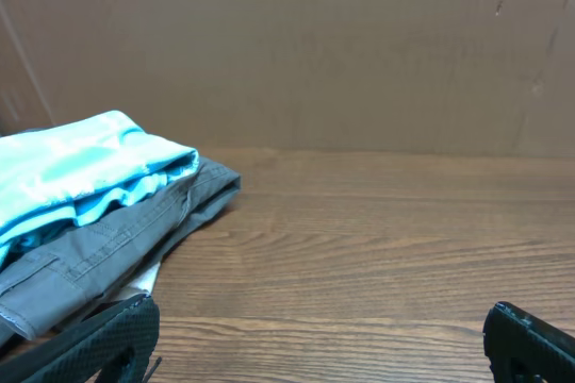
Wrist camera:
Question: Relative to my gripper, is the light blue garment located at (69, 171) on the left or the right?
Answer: Left

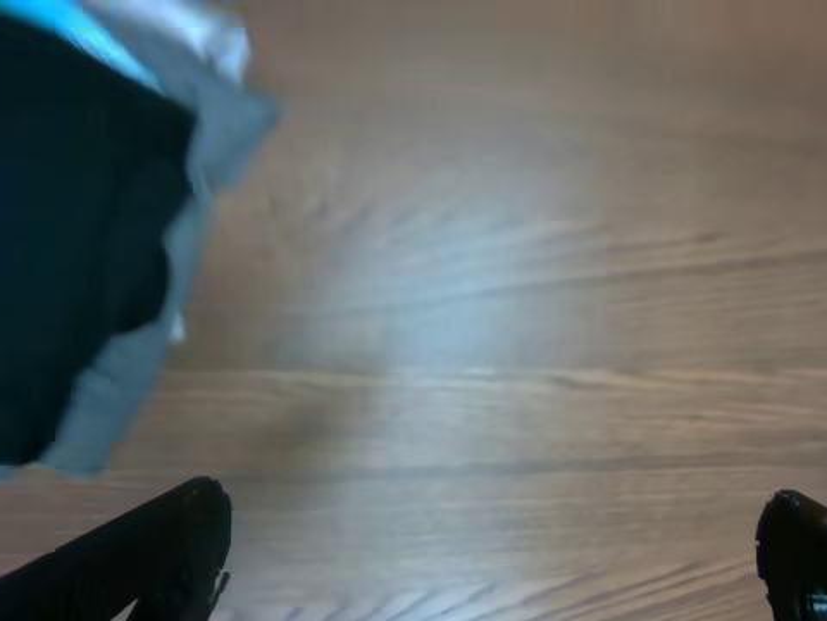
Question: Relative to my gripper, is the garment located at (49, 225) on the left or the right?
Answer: Left

